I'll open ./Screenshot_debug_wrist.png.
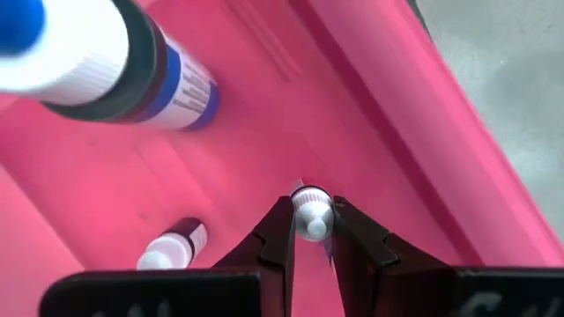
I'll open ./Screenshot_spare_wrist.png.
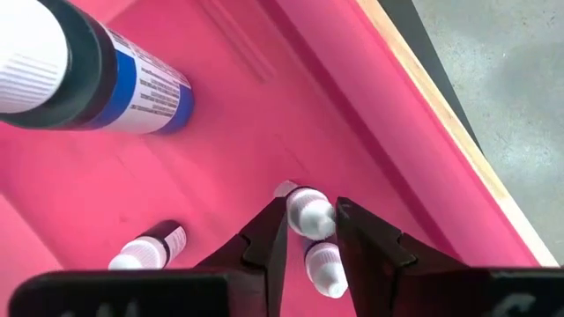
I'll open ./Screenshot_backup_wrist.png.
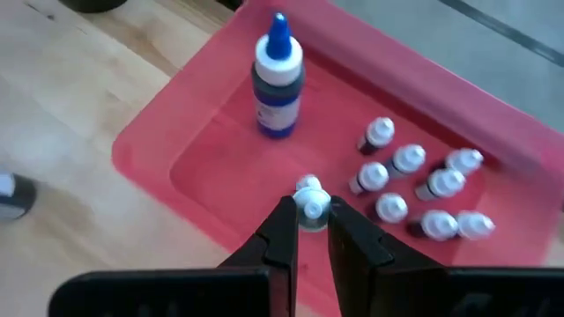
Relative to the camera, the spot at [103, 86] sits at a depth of 0.255 m.
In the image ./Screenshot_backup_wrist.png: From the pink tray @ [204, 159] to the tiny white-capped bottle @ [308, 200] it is 0.157 m.
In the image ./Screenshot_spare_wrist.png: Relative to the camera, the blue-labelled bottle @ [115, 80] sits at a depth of 0.079 m.
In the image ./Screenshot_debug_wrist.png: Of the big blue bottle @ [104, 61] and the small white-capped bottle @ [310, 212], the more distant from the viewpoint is the small white-capped bottle.
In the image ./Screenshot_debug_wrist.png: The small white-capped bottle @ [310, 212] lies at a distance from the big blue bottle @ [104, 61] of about 0.071 m.
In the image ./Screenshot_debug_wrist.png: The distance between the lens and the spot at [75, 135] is 0.145 m.
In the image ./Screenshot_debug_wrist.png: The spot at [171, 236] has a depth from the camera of 0.122 m.
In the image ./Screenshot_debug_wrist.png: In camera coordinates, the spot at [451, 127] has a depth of 0.112 m.
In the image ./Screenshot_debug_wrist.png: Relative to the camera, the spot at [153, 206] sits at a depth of 0.149 m.
